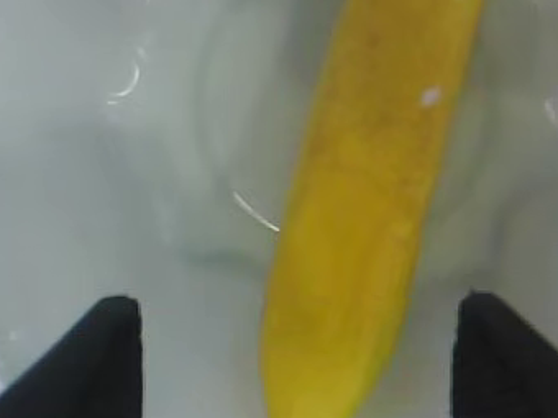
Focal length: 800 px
### I want the one farther from the camera, the spot at pixel x=122, y=317 or the spot at pixel x=302, y=215.
The spot at pixel x=302, y=215

### Give the 3D distance separating the spot at pixel x=122, y=317 and the spot at pixel x=294, y=113. Measure in millimetres.
137 millimetres

### Of the yellow banana seen at x=389, y=135 and the pale green plate seen at x=53, y=20, is the latter farther from the camera? Return a boolean.
True

